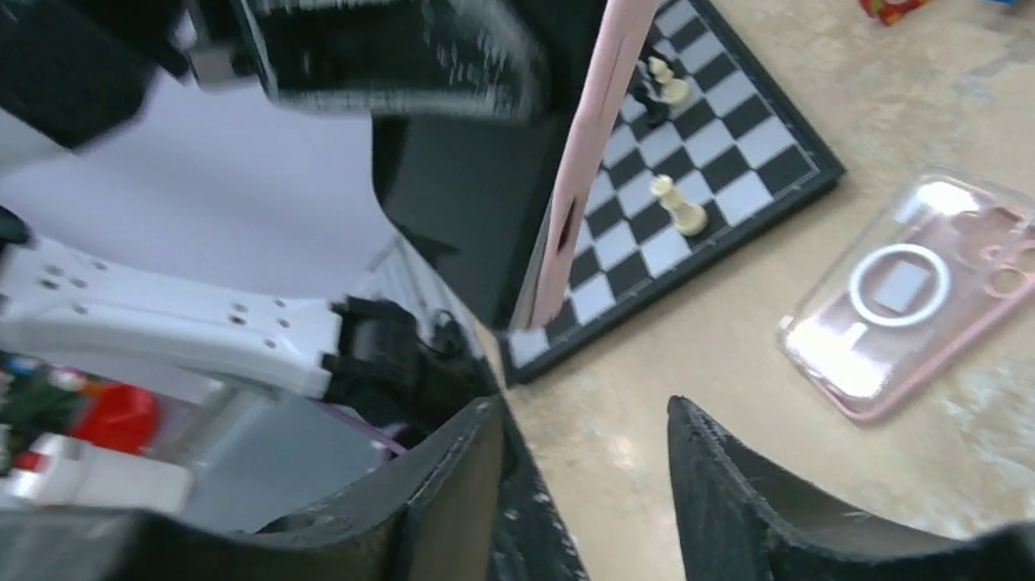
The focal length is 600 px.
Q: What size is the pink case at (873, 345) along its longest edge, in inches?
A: Around 6.5 in, longest side.
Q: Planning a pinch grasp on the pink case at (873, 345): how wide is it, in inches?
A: roughly 3.9 in
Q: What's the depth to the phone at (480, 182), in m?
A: It's 0.147 m away.
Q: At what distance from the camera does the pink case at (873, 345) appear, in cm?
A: Somewhere near 36.6 cm.
